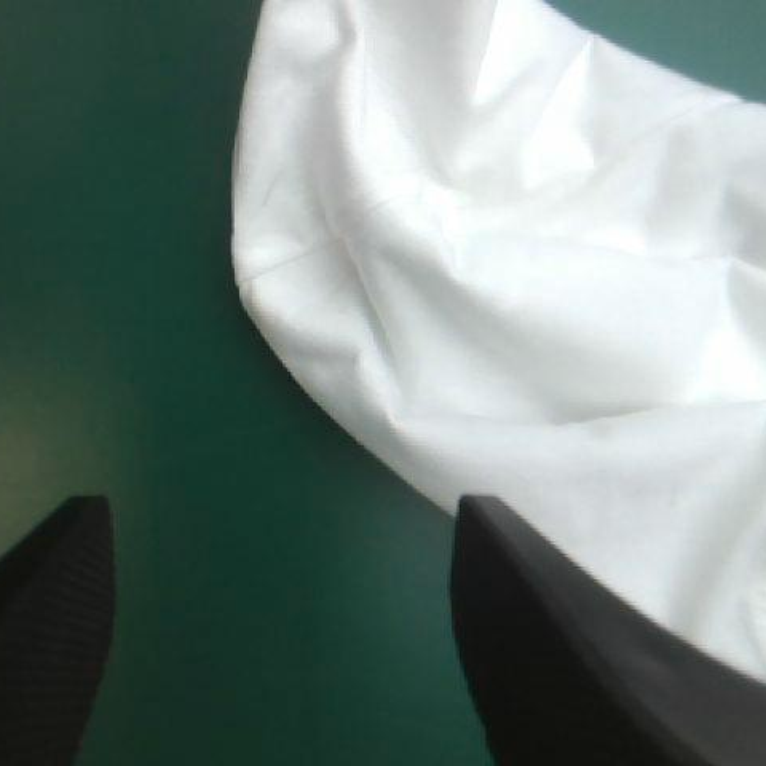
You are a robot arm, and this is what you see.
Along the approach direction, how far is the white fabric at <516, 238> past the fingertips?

Approximately 12.0 centimeters.

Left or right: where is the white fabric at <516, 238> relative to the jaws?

Right, I think.

